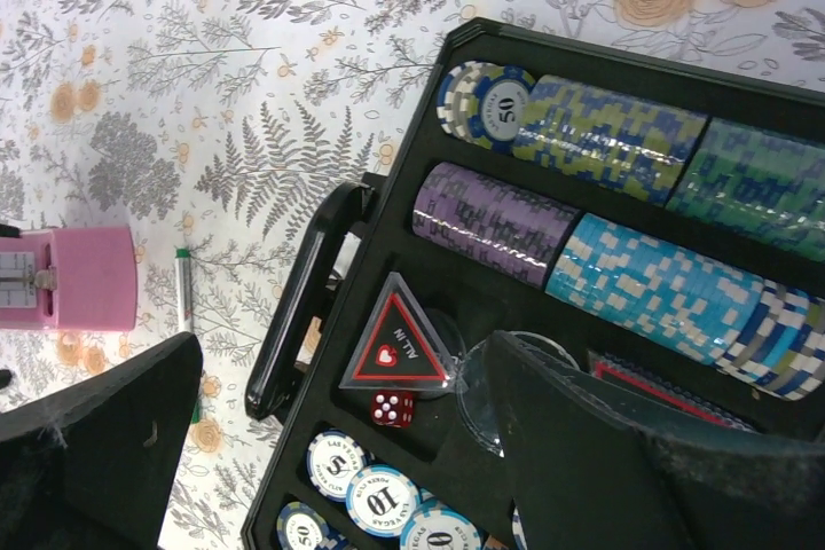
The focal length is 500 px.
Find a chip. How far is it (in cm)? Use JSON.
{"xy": [384, 493], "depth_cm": 26.1}
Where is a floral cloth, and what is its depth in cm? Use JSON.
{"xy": [175, 117], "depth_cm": 41.0}
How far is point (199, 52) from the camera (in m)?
0.398
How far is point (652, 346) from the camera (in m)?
0.203
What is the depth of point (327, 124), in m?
0.341
